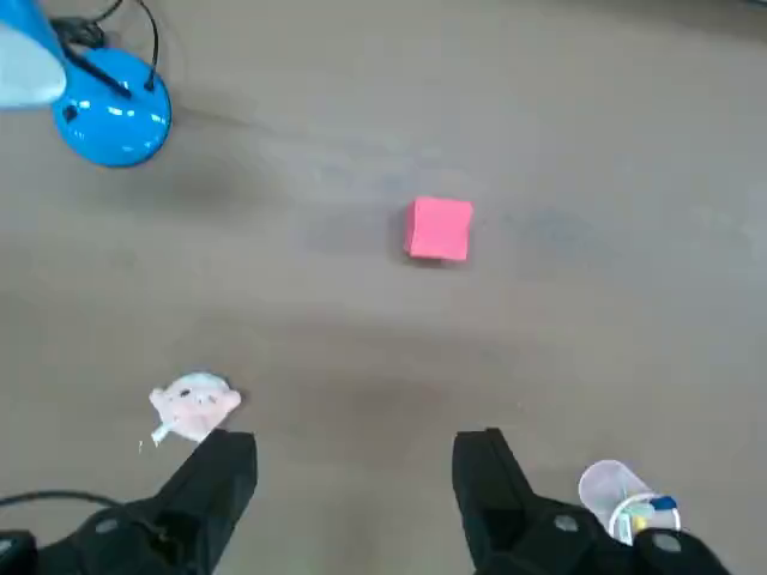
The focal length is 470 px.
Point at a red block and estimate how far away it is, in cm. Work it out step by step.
Pixel: (438, 221)
Endpoints: (435, 258), (441, 197)
Apparent size = √((441 − 435)² + (258 − 197)²) = 61 px
Physical size ≈ 6.4 cm
Distance from the camera = focal length × physical size ÷ apparent size = 470 × 6.4 ÷ 61 = 49.3 cm
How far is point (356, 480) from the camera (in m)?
0.648
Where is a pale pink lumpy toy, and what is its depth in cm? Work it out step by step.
Pixel: (193, 406)
Endpoints: (157, 410), (238, 403)
Apparent size = √((238 − 157)² + (410 − 403)²) = 81 px
Physical size ≈ 9.8 cm
Distance from the camera = focal length × physical size ÷ apparent size = 470 × 9.8 ÷ 81 = 56.9 cm
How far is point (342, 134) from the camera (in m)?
0.591
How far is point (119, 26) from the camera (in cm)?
56.3
